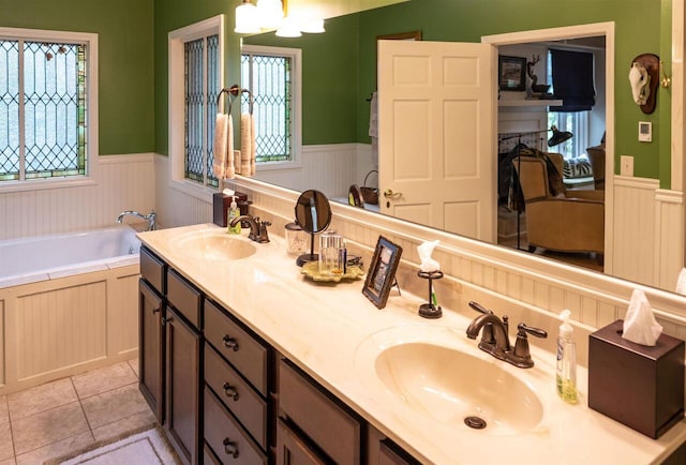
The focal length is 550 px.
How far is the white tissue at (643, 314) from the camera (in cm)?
105.5
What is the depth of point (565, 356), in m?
1.154
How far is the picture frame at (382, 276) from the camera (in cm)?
173.2
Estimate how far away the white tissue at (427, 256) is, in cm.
161.2
